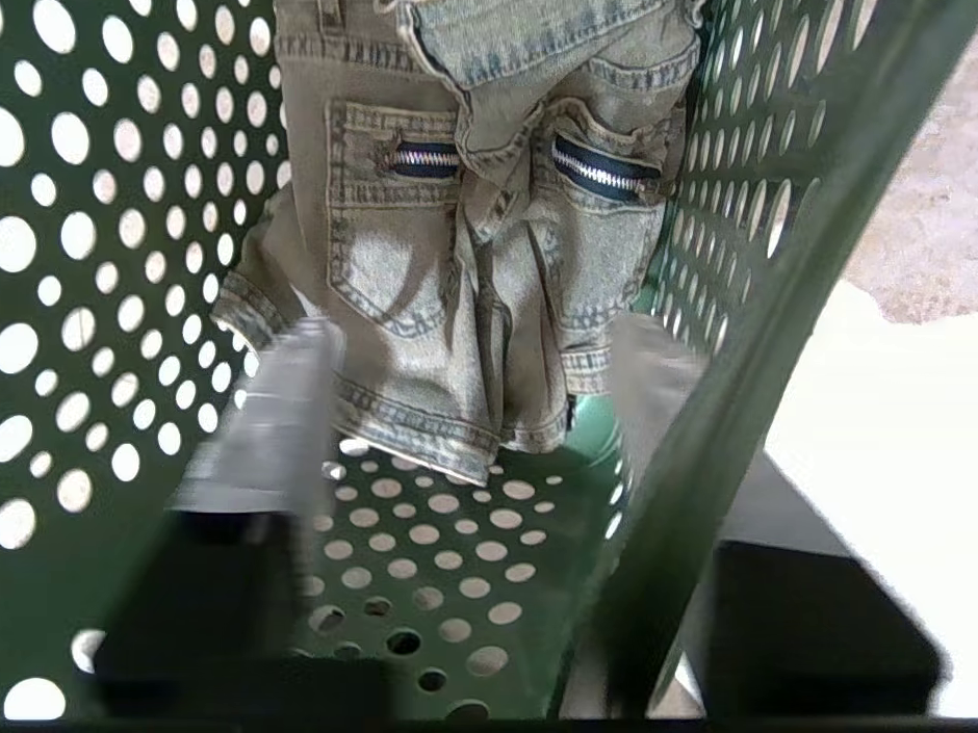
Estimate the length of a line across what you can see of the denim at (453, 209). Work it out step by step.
Physical span ≈ 20.4 cm
Edges: (292, 179), (652, 247)
Apparent span = √((652 - 292)² + (247 - 179)²) = 366 px
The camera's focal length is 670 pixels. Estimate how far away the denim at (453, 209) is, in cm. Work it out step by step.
Depth = focal length · physical span / apparent span = 670 · 20.4 / 366 = 37.3 cm
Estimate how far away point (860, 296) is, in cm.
38.8
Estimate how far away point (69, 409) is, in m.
0.233
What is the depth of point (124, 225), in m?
0.246
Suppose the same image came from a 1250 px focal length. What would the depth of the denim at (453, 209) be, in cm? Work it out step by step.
Depth = focal length · physical span / apparent span = 1250 · 20.4 / 366 = 69.7 cm
